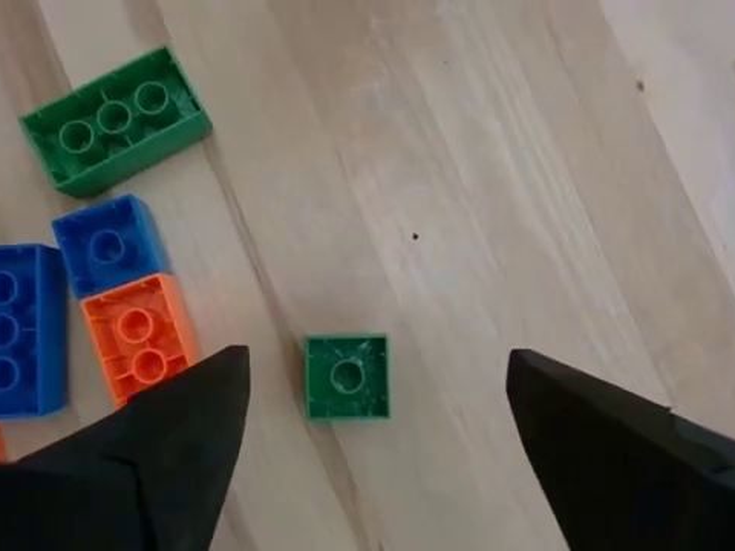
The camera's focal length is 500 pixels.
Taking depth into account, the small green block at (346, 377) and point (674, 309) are fifteen centimetres apart.
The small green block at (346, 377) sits nineteen centimetres from the camera.
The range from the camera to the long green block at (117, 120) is nineteen centimetres.
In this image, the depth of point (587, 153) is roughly twenty-three centimetres.
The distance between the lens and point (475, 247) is twenty-two centimetres.
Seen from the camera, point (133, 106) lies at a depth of nineteen centimetres.
